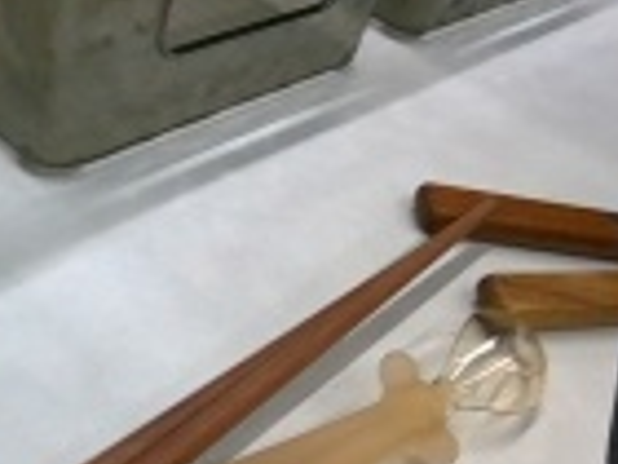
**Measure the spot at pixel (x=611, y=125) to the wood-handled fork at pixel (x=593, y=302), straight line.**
134 mm.

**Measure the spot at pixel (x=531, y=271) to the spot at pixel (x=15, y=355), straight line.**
158 mm.

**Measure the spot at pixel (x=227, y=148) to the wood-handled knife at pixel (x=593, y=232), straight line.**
114 mm.

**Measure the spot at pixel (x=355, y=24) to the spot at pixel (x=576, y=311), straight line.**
134 mm.

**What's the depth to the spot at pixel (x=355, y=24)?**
347 mm.

